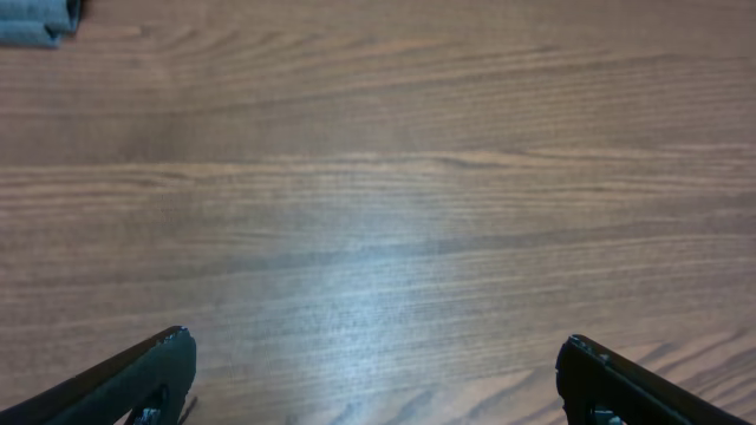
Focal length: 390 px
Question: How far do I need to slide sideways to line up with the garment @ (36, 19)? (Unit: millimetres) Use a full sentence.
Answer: To line the gripper up with the garment @ (36, 19), it needs to move 228 millimetres left.

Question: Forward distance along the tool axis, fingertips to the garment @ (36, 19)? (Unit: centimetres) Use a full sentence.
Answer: The remaining forward travel before the fingers are even with the garment @ (36, 19) is 21.3 centimetres.

